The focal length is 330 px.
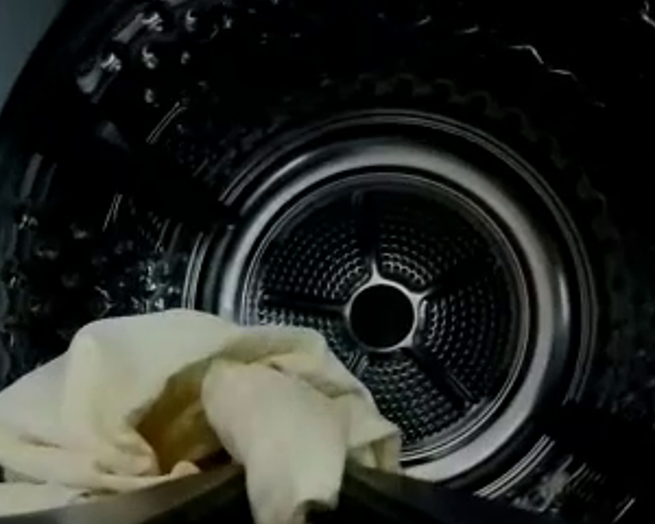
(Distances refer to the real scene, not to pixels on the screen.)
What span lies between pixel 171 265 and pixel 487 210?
1.491 feet

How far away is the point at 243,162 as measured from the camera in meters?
0.46

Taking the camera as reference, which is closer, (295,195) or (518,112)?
(518,112)

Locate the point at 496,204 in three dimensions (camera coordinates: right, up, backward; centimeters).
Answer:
(24.0, 8.5, -45.2)

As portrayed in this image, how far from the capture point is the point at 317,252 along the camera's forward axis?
0.49 meters

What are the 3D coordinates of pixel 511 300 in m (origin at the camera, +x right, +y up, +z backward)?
(0.262, -0.049, -0.442)

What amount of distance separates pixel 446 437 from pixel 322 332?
23.3 cm

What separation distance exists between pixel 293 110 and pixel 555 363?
19.68 inches

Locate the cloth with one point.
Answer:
[173,396]

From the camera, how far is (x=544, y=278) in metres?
0.43

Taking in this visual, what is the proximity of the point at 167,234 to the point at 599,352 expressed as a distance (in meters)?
0.61

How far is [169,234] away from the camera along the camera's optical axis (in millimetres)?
416

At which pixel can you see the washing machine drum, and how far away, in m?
(509, 221), 0.448 m

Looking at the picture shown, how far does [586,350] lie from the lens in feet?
1.29

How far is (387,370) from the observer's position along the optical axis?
447mm

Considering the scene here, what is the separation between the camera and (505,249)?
0.45 m

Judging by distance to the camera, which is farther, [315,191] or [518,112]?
[315,191]

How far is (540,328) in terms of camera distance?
42.3cm
